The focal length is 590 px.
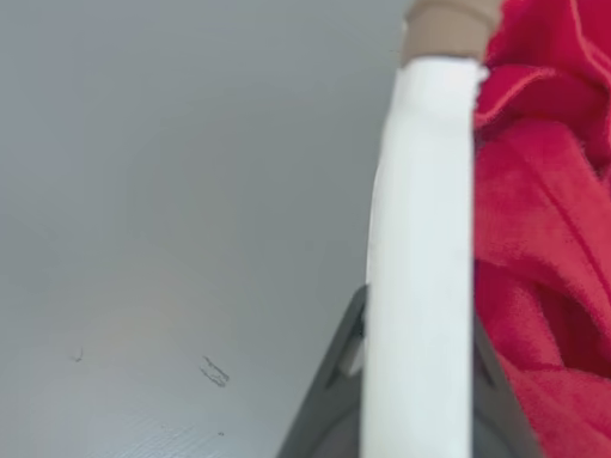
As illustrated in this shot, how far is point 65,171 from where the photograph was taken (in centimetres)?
26.2

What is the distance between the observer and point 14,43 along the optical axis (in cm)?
26.7

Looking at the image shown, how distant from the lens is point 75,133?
26.2 centimetres

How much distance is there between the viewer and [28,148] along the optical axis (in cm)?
26.4

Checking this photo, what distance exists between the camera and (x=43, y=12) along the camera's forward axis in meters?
0.268

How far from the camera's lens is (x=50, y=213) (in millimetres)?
263
